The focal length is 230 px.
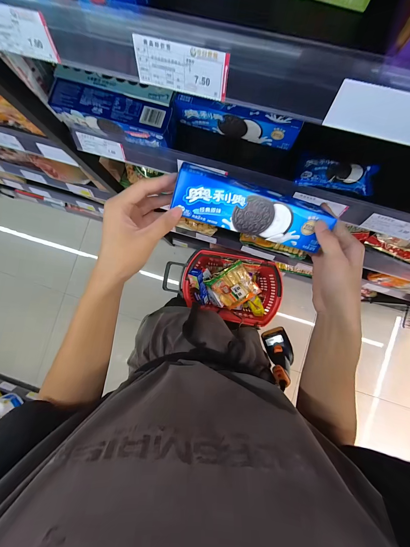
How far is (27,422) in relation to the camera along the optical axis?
262mm

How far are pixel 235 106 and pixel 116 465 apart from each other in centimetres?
48.0

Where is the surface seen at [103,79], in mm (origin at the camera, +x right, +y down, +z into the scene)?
(-171, -325, 379)

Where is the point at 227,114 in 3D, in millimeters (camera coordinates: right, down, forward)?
(37, -259, 366)

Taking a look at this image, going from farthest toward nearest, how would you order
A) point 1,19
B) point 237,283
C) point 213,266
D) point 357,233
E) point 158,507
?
point 213,266
point 237,283
point 357,233
point 1,19
point 158,507

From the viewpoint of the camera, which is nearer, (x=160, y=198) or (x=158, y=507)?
(x=158, y=507)

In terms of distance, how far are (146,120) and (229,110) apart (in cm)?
13.6

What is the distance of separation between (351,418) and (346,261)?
242 millimetres

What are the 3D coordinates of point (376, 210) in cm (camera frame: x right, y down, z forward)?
(29.5, -10.8, 38.8)

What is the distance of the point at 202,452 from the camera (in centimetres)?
21.2

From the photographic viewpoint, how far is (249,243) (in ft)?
3.00

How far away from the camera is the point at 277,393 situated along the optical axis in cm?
31.1

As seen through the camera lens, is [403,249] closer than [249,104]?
No

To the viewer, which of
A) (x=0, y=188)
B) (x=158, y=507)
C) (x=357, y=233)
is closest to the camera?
(x=158, y=507)

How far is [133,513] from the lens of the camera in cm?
16.0

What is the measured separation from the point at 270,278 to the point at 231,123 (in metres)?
0.90

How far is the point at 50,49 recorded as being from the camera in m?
0.24

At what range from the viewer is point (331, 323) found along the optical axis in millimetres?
297

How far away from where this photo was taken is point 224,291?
3.607 feet

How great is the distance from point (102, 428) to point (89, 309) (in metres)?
0.13

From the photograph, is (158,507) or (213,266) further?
(213,266)

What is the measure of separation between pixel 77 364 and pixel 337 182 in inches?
18.77

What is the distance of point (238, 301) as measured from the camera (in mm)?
1141
